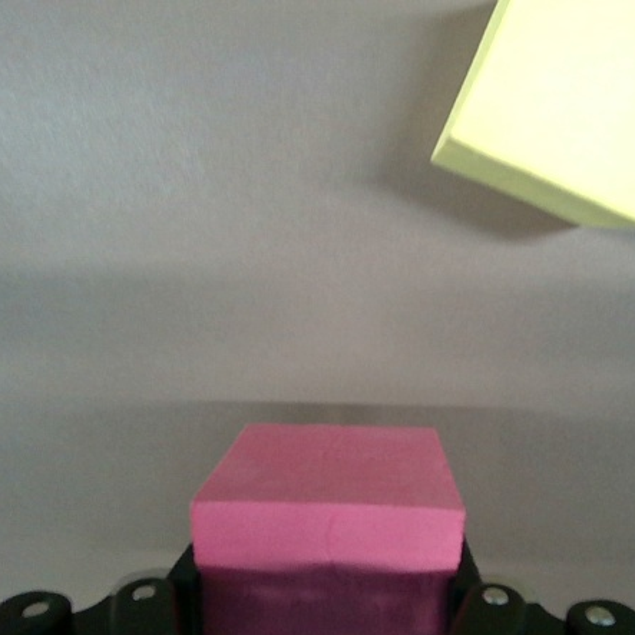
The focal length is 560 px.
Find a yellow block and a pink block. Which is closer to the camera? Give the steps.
Yellow block: at (588, 101), depth ≈ 14.5 cm
Pink block: at (327, 526), depth ≈ 12.2 cm
Depths: 12.2 < 14.5
Answer: pink block
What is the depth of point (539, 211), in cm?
20.9
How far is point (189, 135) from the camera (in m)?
0.206
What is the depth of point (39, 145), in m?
0.207
